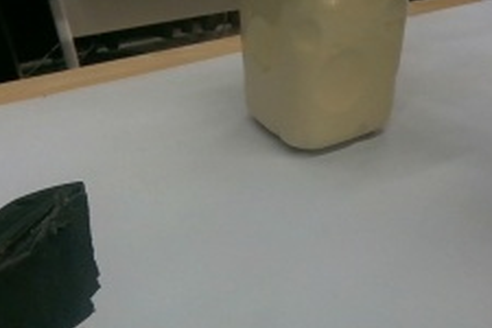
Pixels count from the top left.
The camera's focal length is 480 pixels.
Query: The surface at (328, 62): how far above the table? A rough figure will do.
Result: ~6 cm
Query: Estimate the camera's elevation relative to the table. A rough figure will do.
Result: ~17 cm
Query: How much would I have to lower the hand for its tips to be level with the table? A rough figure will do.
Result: ~9 cm
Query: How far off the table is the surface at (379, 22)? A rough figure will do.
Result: ~8 cm
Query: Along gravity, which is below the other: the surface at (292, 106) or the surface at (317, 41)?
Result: The surface at (292, 106)
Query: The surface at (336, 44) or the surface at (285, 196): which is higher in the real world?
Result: The surface at (336, 44)
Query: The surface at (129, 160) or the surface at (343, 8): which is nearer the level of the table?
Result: The surface at (129, 160)
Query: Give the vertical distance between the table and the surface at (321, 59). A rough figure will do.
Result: ~7 cm
